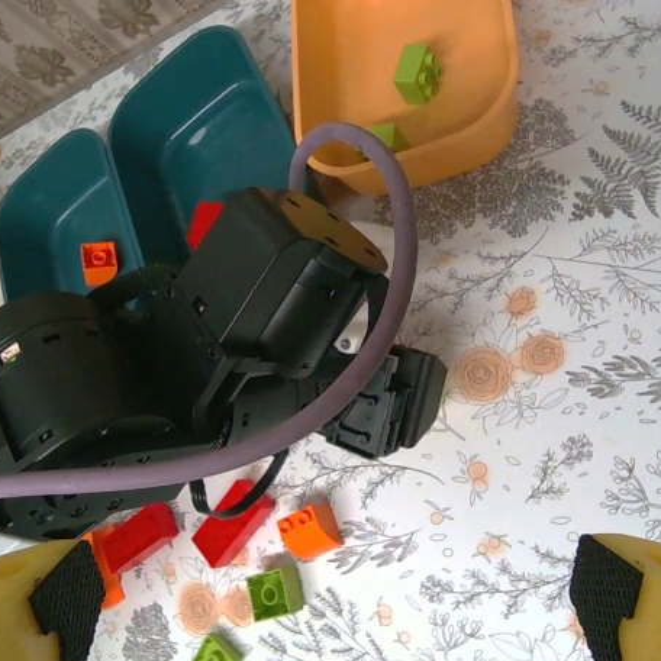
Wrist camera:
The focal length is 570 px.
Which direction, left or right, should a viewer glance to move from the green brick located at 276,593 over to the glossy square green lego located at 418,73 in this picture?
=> right
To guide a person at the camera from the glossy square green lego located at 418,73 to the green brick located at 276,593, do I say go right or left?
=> left
